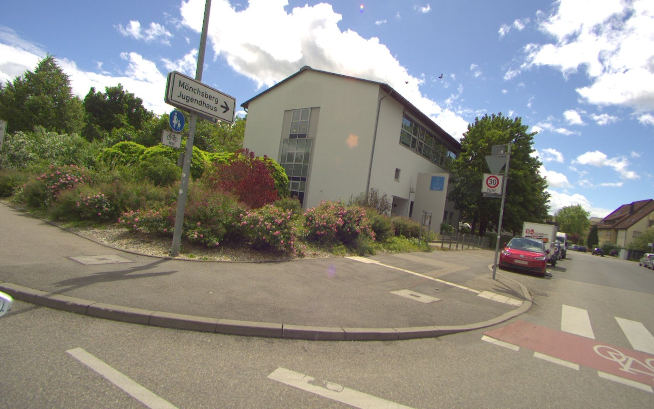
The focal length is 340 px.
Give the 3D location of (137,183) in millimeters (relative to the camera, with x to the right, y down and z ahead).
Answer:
(-7281, -1095, 12838)

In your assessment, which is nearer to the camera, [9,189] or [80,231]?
[80,231]

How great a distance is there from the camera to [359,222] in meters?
12.4

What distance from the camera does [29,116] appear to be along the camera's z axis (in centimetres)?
2492

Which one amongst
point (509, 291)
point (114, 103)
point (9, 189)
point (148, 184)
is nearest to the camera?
point (509, 291)

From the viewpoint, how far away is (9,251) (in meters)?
6.31

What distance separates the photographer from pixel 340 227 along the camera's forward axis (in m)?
11.3

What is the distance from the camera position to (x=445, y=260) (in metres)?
13.6

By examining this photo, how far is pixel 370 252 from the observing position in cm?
1217

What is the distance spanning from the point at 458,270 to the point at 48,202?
15.1 metres

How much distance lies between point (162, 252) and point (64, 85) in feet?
91.7

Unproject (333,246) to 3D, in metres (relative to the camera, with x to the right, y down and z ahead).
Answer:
(0.17, 1.06, 11.33)

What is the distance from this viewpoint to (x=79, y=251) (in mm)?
6949

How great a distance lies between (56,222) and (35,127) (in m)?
21.8

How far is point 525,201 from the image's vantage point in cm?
3410

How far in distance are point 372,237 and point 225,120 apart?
22.0 ft

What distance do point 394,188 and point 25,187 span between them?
23972mm

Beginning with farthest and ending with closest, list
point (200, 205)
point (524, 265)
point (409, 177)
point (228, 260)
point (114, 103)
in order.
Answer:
point (114, 103) → point (409, 177) → point (524, 265) → point (200, 205) → point (228, 260)

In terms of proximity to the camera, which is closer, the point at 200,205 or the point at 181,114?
the point at 181,114

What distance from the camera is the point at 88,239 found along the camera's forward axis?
336 inches

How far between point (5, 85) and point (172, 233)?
2741 cm

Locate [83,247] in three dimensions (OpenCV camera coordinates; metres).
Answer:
(-5.48, 0.73, 7.54)

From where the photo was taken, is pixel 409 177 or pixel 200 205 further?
pixel 409 177
